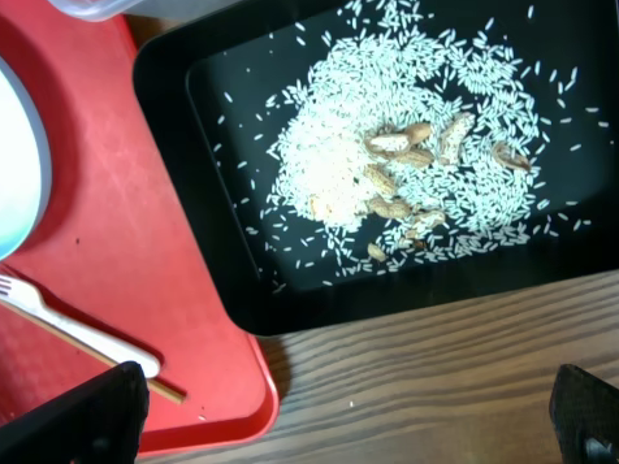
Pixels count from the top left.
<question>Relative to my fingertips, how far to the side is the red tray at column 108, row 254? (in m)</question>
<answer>0.181 m to the left, roughly.</answer>
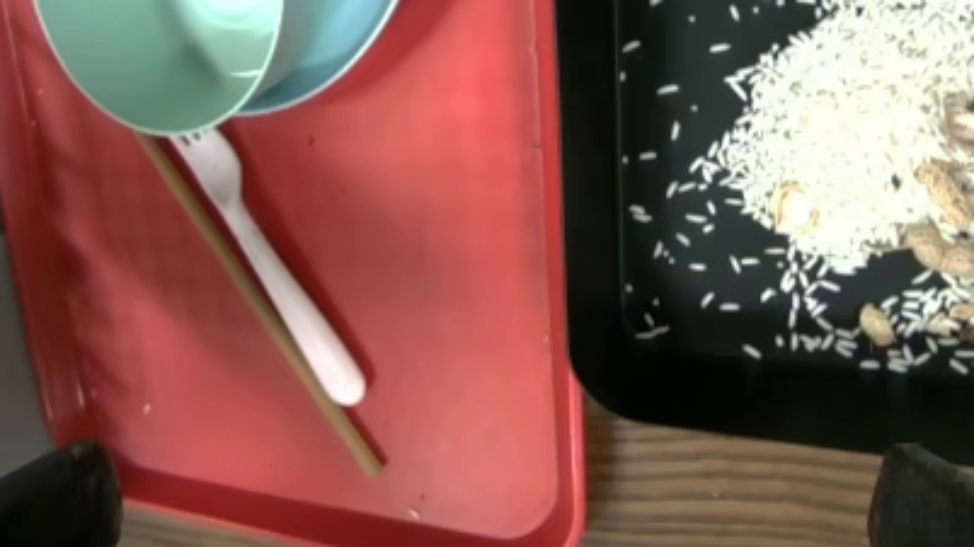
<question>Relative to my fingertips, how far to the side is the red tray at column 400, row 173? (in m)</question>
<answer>0.039 m to the left, roughly.</answer>
